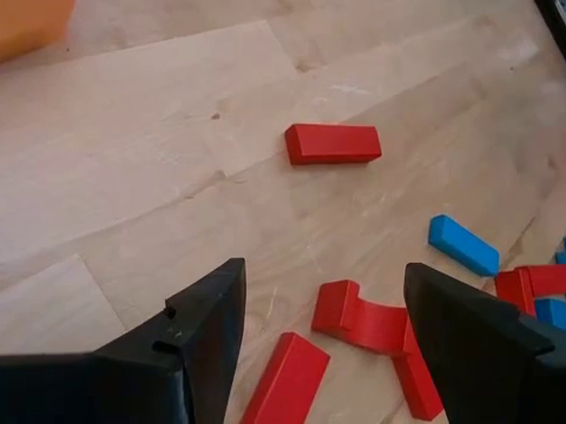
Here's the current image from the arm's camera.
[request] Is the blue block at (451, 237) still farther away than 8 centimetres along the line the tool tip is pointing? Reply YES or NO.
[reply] YES
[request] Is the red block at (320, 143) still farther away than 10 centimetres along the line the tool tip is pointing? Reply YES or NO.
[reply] YES
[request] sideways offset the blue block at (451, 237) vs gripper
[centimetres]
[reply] 12.0 to the right
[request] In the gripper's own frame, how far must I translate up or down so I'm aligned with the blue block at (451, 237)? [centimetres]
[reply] 6.9 down
